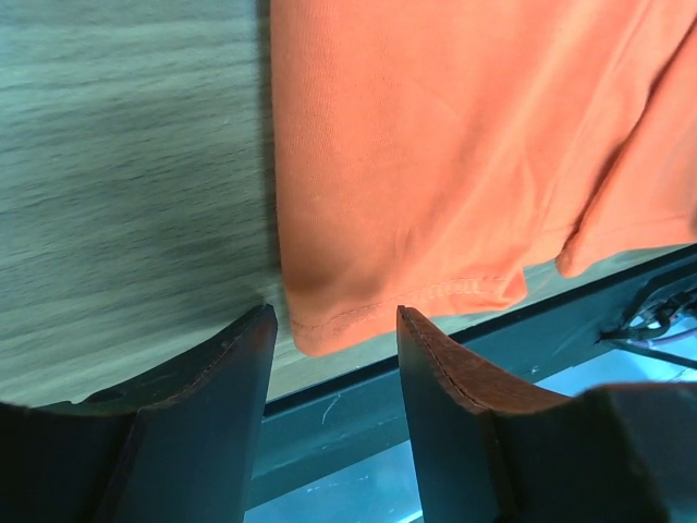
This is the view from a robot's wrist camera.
the dark frame rail at x=359, y=408 distance from viewpoint:
252 mm
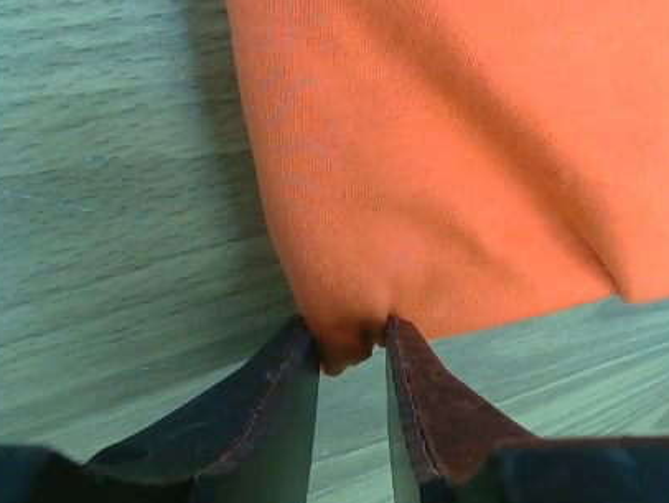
the point at x=422, y=327 distance from viewpoint:
150 mm
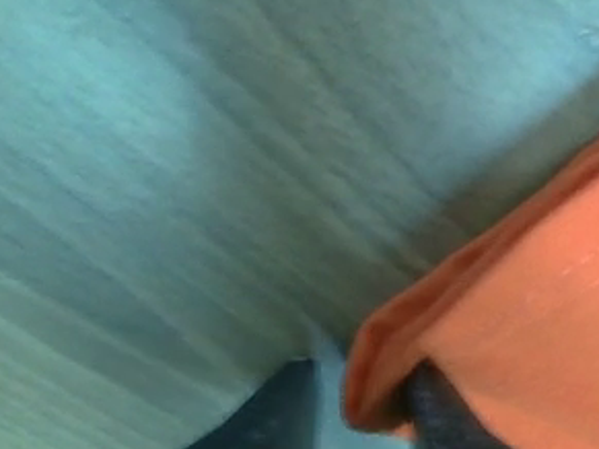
the point at x=208, y=118 distance from viewpoint:
133 mm
